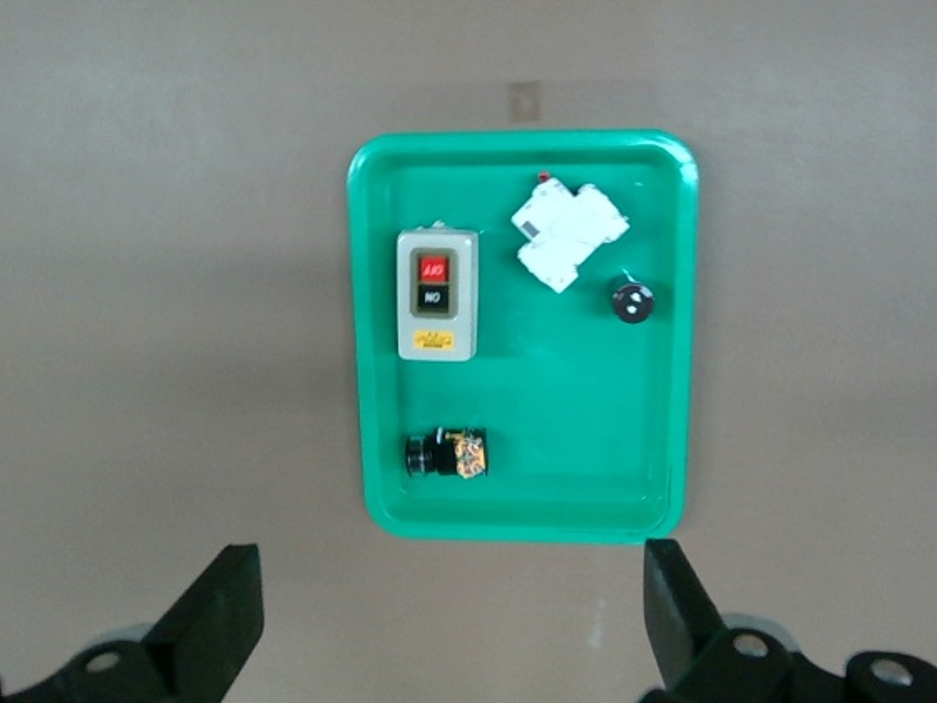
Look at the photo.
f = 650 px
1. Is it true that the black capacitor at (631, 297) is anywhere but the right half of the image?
no
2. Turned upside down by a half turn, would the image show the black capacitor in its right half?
no
